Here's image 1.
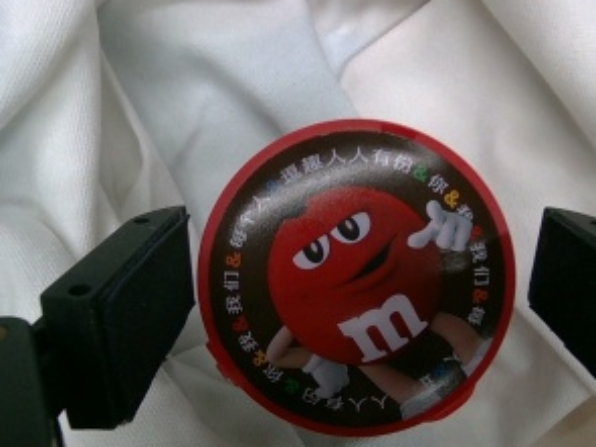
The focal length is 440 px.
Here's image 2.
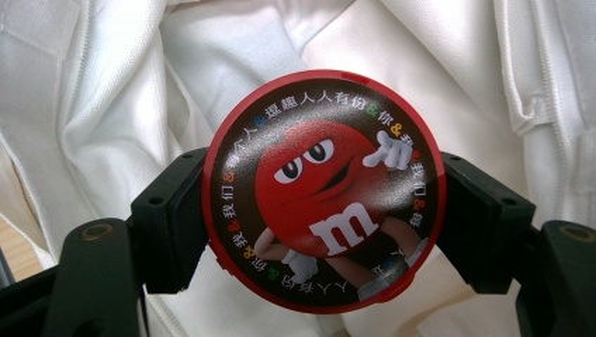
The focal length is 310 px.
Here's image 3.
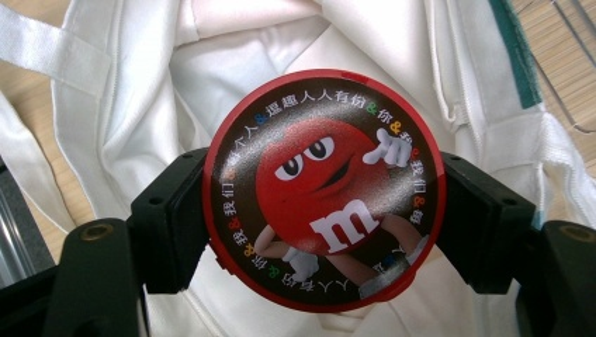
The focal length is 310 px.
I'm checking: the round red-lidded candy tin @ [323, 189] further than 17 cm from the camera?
no

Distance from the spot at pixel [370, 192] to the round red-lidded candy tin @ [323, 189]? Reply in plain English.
Around 1.3 cm, point to point.

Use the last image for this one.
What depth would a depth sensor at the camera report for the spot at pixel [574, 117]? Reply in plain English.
I'd estimate 22.3 cm.

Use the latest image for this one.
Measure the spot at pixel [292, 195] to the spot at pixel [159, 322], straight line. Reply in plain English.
Close to 12.7 cm.

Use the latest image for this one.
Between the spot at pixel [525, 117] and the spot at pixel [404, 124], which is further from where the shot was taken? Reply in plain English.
The spot at pixel [525, 117] is further.

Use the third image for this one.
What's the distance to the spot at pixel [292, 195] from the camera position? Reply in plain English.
Roughly 8.3 cm from the viewpoint.

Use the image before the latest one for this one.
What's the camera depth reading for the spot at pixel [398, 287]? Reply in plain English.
8.2 cm, roughly.

